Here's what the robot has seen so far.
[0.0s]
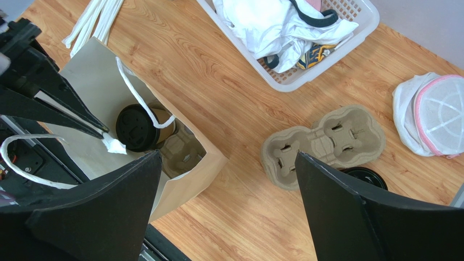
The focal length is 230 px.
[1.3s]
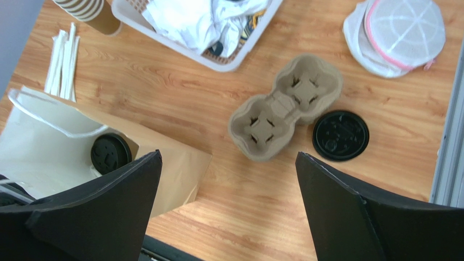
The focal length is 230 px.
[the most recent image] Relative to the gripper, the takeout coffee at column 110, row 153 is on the left.
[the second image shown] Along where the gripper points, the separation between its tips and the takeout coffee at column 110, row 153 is 6 inches.
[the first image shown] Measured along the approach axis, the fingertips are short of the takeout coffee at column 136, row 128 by 7 inches.
